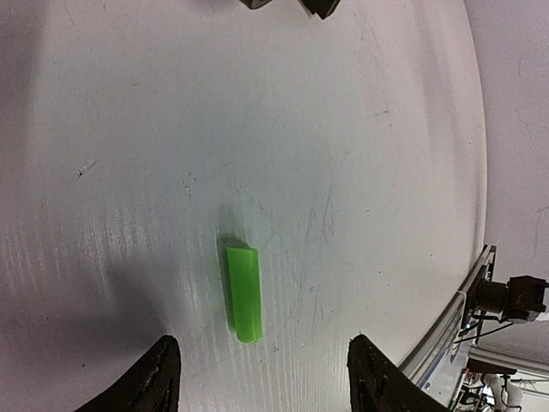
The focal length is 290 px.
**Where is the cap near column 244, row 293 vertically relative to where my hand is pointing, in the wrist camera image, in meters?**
Up 0.008 m

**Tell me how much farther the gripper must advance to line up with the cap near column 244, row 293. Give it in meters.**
0.021 m

